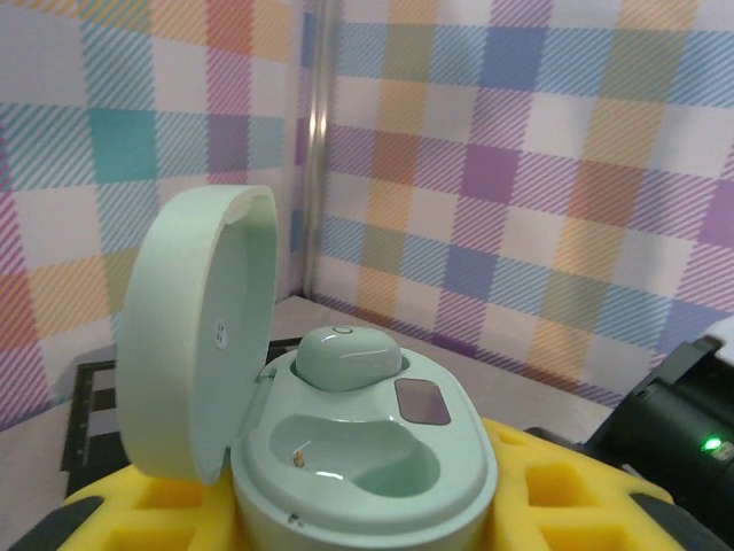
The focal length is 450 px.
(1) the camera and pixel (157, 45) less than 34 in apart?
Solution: yep
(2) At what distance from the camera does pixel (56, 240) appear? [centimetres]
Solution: 51.7 cm
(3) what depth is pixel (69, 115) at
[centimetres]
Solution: 49.5 cm
